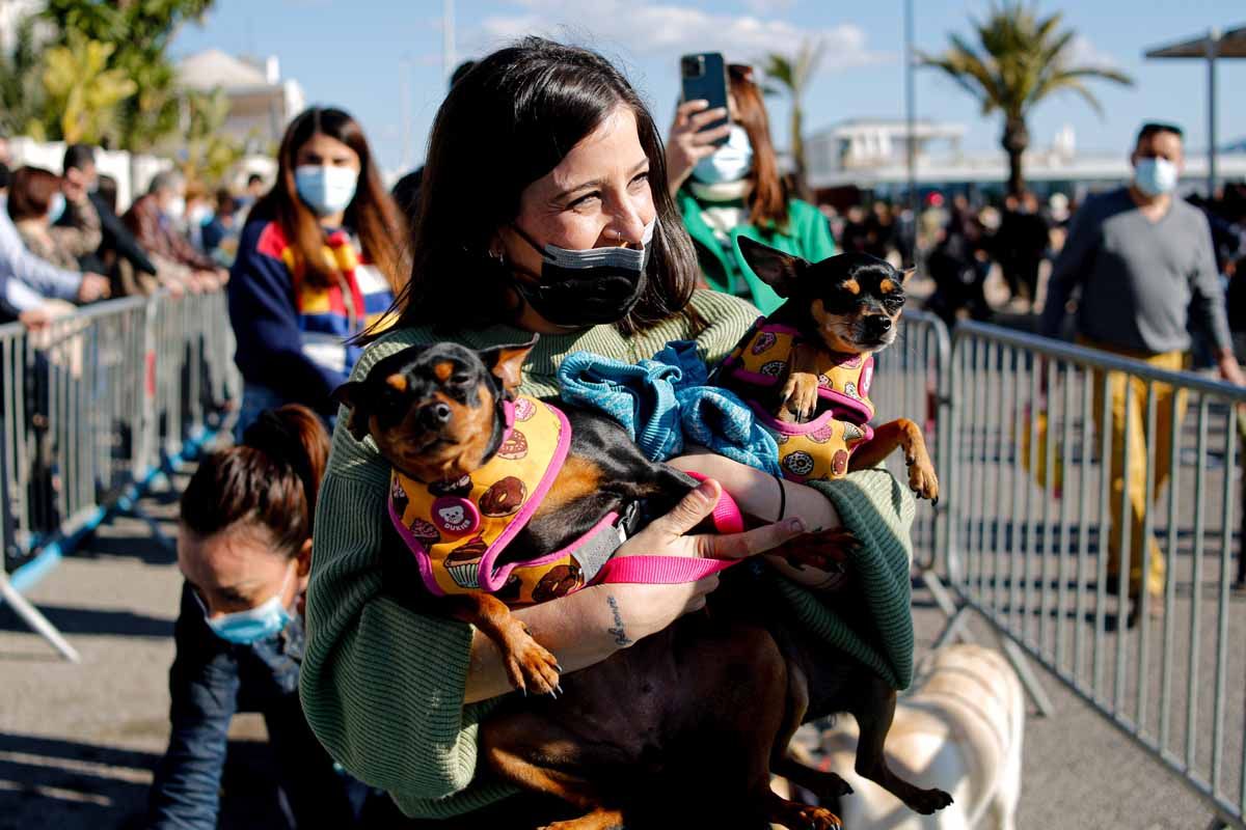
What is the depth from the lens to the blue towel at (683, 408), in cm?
193.0
